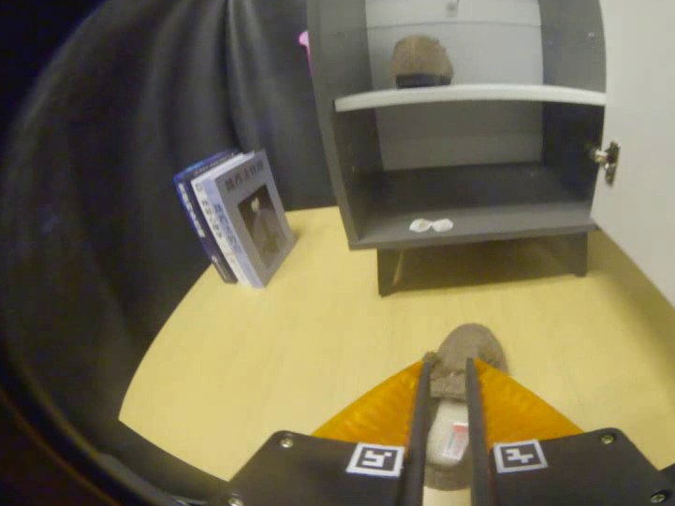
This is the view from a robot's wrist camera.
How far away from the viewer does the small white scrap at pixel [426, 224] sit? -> 17.2 in
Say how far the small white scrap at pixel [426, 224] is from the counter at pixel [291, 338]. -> 11.8 in
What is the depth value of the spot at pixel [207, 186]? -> 19.0 in
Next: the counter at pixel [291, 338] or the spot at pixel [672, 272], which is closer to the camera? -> the spot at pixel [672, 272]
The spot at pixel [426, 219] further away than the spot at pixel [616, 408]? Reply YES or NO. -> YES
